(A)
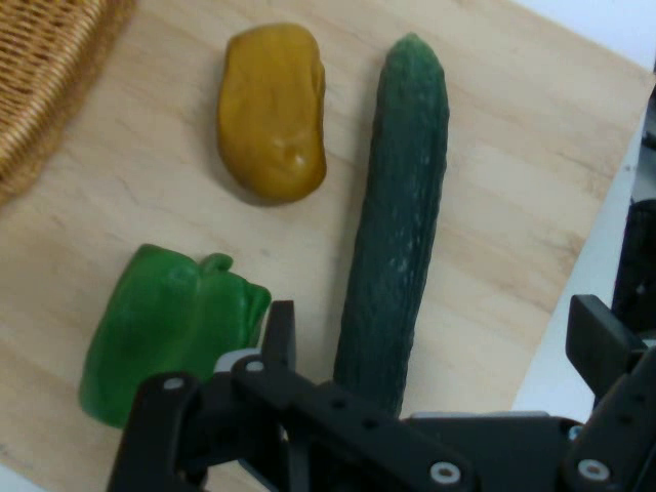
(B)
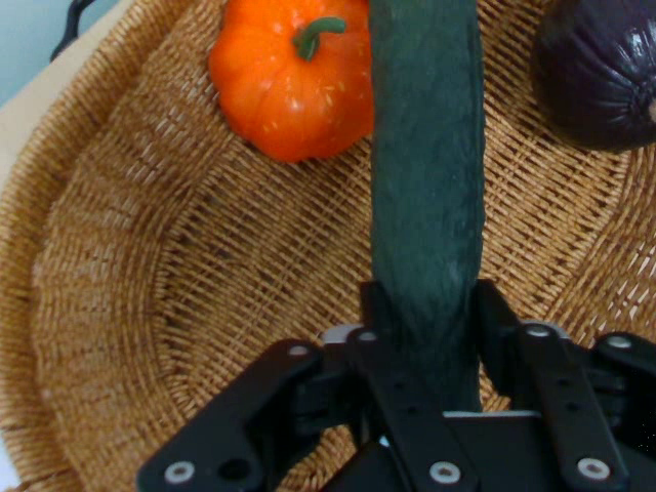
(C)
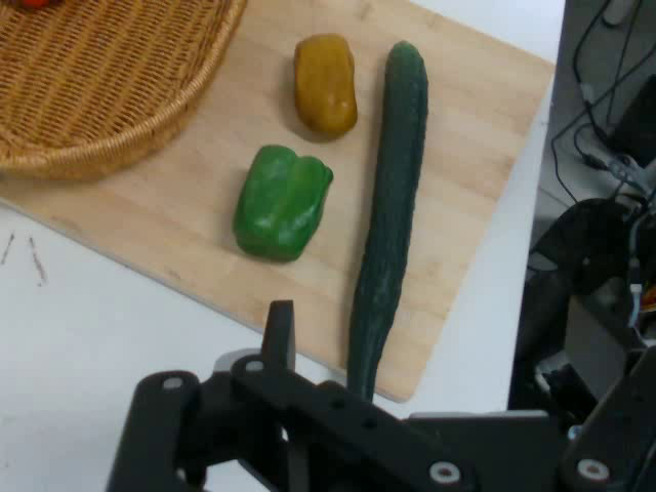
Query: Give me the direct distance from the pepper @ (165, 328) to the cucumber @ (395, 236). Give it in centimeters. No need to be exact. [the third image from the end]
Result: The distance is about 11 cm.
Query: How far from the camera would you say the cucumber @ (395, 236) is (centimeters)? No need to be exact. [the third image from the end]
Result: Looks like 29 cm.
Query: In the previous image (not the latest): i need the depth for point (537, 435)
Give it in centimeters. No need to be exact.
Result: It's 11 cm away.
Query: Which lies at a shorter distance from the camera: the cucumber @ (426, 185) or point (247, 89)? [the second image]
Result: The nearer one is the cucumber @ (426, 185).
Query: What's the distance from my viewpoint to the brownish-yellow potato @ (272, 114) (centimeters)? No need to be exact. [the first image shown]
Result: About 29 cm.
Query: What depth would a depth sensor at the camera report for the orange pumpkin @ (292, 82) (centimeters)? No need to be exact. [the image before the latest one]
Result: Somewhere near 27 cm.
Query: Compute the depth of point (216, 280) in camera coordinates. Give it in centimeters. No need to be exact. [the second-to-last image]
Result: Close to 30 cm.
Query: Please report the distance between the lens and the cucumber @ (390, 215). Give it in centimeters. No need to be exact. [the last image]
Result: About 48 cm from the camera.
